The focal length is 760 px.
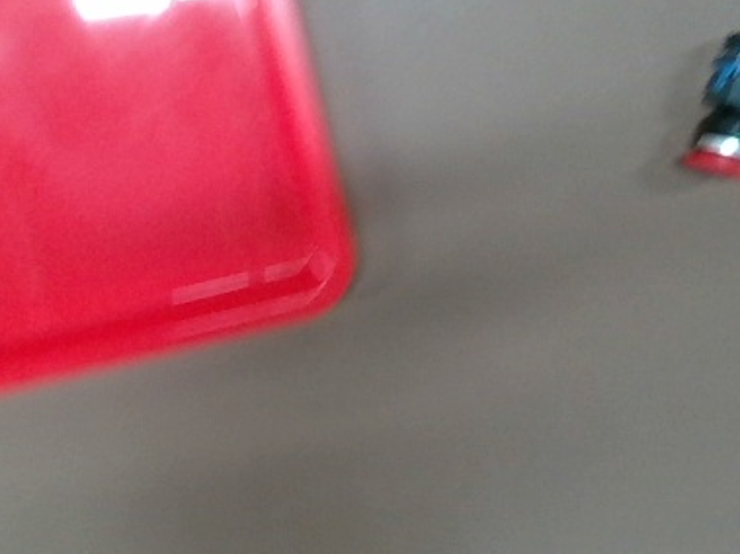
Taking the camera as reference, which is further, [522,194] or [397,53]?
[522,194]

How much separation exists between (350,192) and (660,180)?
19.0cm

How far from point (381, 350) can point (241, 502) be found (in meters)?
0.147

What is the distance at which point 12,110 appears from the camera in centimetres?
43.2

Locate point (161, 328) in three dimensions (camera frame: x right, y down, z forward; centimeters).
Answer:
(-12.8, 3.2, 45.7)

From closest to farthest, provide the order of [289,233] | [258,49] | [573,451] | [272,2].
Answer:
1. [272,2]
2. [258,49]
3. [289,233]
4. [573,451]

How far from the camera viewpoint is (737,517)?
1.787 ft

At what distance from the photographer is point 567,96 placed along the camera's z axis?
45.6cm

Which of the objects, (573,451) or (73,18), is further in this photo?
(573,451)

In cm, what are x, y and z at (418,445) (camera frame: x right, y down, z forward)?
(3.2, 11.4, 51.2)

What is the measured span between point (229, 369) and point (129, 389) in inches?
2.66

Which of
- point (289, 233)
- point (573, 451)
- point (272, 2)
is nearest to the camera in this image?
point (272, 2)

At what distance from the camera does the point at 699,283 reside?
49.4 centimetres

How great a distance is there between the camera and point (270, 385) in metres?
0.493

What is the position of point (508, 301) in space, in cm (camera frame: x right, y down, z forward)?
(8.8, 1.6, 48.8)

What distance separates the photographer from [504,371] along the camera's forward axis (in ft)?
1.644

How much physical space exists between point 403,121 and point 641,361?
22.3 cm

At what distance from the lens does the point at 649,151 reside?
468 millimetres

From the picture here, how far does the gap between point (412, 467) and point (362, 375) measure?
0.077 m

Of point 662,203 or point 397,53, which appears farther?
point 662,203

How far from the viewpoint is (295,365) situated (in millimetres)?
490

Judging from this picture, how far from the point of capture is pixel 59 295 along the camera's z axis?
465mm

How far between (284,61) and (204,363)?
0.199 m
